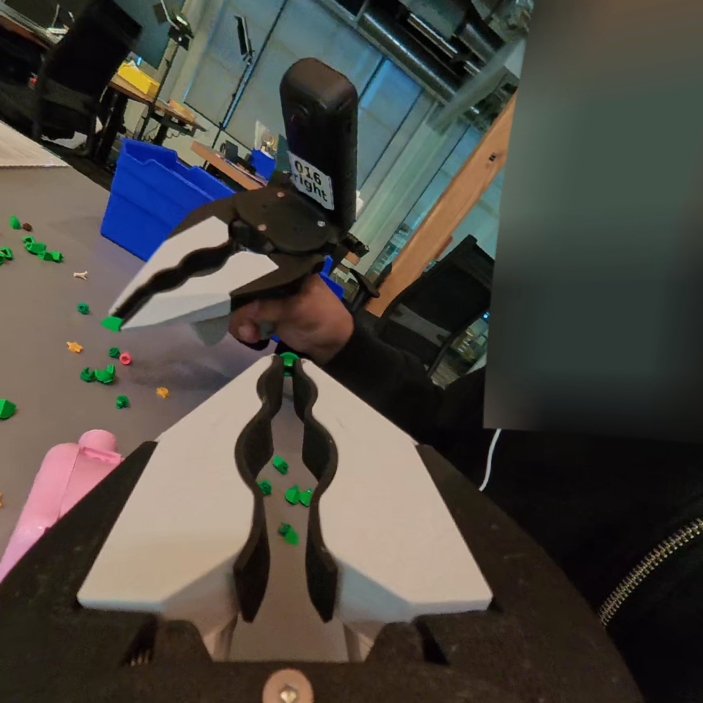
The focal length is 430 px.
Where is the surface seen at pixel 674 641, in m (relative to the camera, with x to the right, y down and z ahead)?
(0.135, 0.124, 0.187)

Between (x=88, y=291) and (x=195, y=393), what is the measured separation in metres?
0.134

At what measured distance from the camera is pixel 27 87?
6.331ft

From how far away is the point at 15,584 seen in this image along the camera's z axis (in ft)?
0.183

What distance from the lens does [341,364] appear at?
39.7 centimetres

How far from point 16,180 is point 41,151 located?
17.3 centimetres

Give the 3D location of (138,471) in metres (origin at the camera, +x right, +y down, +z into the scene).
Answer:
(-0.044, 0.025, 0.080)

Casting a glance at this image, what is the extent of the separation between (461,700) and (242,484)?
49 mm

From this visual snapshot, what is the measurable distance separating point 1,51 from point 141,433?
2478 mm

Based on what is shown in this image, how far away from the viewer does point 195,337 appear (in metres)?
0.406

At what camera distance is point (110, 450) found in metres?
0.162

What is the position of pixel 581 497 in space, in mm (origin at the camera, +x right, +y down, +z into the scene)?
(135, 90, 268)

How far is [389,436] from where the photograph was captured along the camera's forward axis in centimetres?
9.8

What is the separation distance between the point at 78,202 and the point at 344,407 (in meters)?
0.565

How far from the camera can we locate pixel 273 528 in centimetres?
25.0

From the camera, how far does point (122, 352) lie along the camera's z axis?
0.306m

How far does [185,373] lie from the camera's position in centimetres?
33.9
